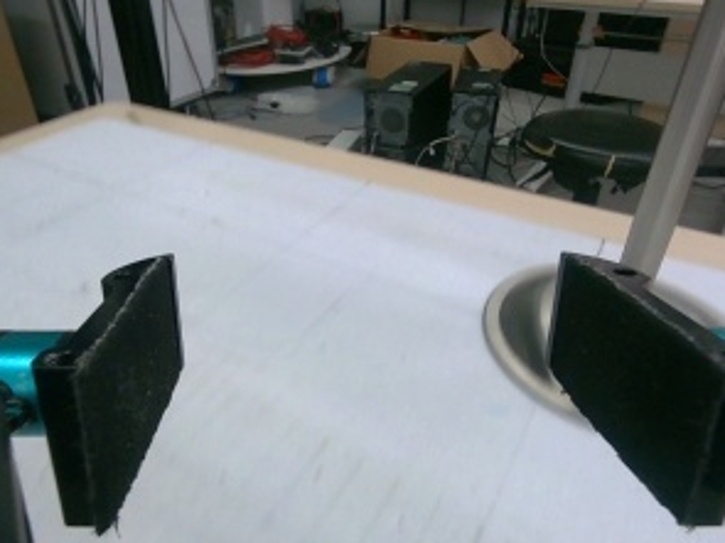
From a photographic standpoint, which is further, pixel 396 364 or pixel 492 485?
pixel 396 364

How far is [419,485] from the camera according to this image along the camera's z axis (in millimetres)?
246

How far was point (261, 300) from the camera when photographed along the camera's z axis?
35.2 centimetres

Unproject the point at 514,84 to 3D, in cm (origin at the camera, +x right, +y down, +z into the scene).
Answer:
(78.8, -97.8, 286.7)

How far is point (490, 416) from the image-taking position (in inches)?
11.02

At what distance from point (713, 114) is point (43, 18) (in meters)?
2.325

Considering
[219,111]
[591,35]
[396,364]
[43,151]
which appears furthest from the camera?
[219,111]

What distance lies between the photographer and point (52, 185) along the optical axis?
0.493 meters

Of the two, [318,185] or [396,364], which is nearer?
[396,364]

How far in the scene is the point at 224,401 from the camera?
0.921 ft

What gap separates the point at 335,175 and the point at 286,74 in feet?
8.915

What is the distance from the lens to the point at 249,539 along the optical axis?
0.221 metres

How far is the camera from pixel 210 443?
0.259 m

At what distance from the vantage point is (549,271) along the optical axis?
382mm

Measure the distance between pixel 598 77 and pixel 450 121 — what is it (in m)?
0.497

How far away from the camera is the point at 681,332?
75 mm

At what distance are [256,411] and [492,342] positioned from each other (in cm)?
14.2

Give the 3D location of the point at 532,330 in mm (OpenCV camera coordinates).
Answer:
(100, 35, 329)

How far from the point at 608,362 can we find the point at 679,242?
1.278ft

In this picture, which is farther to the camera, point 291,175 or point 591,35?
point 591,35

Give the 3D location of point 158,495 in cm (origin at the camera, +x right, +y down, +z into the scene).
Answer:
(-9.3, 10.2, 23.5)

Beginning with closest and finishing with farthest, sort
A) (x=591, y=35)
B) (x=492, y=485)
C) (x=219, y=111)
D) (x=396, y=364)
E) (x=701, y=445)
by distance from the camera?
(x=701, y=445) < (x=492, y=485) < (x=396, y=364) < (x=591, y=35) < (x=219, y=111)

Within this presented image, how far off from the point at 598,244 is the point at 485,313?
12.8 cm
